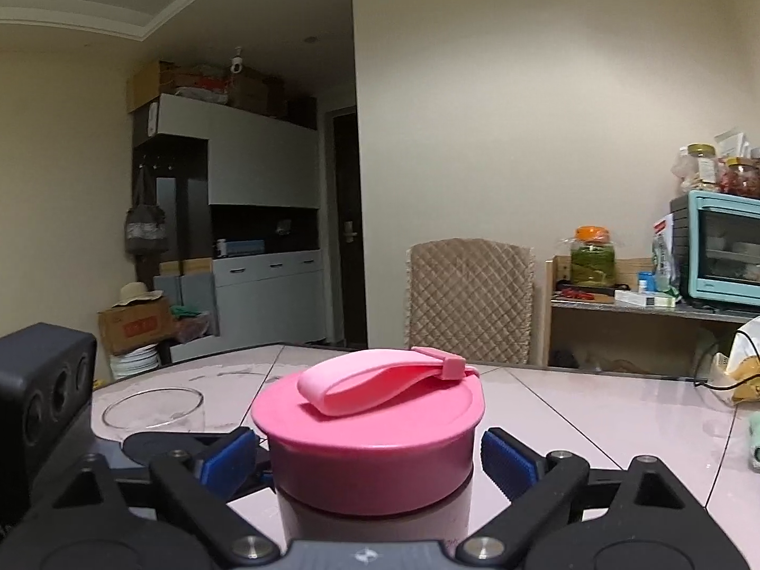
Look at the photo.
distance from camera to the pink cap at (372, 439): 11cm
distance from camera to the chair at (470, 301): 121cm
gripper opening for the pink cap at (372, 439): 7cm
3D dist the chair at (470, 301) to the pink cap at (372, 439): 115cm
